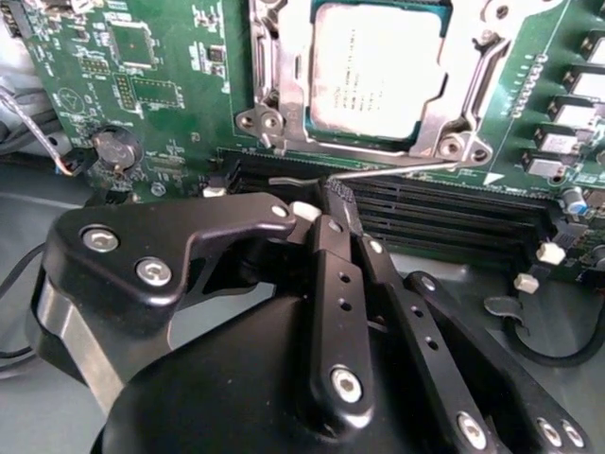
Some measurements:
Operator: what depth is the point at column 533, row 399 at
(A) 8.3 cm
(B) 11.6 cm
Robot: A
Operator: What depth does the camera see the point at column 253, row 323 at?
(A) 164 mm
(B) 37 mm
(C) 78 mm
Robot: C
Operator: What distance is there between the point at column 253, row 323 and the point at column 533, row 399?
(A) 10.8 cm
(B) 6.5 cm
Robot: B
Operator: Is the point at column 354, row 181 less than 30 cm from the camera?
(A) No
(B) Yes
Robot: B
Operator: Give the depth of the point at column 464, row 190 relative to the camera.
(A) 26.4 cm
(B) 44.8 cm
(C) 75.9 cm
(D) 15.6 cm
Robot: D
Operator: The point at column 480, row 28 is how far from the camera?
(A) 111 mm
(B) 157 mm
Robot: A
